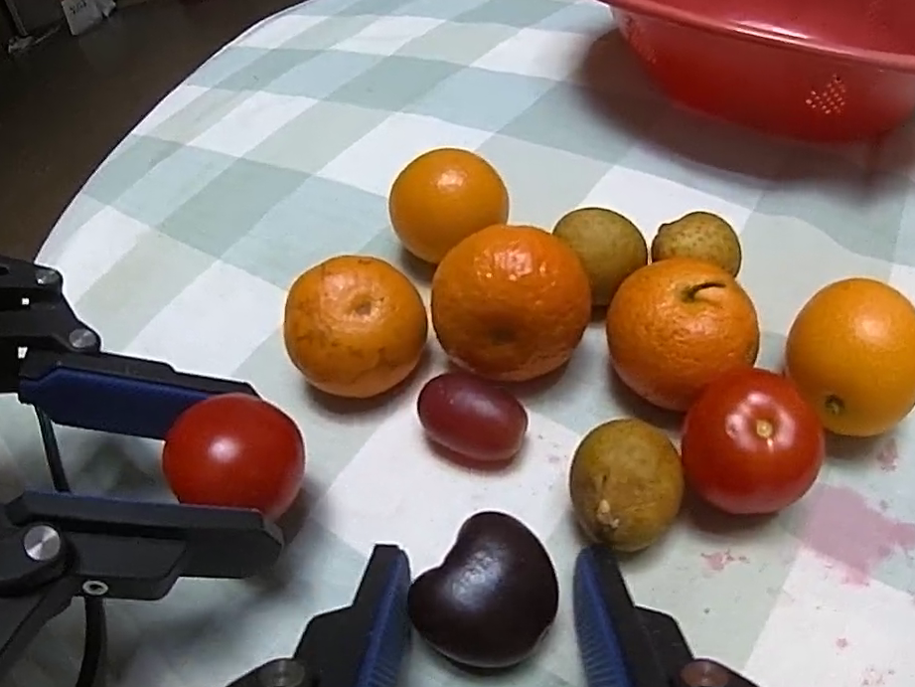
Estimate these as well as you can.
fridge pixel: can't see any fridge
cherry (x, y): (484, 604)
